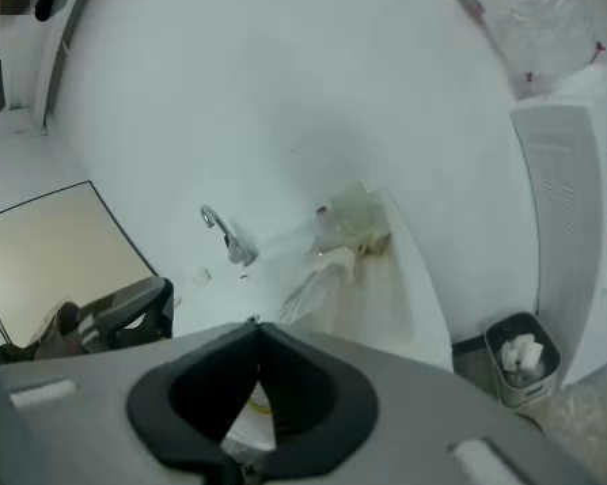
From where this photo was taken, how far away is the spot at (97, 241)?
roughly 828 millimeters
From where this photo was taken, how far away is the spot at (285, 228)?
roughly 674 millimeters
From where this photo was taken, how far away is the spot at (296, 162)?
roughly 564 millimeters
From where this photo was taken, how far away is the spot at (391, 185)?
roughly 534 millimeters
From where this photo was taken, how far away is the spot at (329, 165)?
roughly 548 millimeters
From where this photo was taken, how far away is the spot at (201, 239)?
roughly 799 millimeters
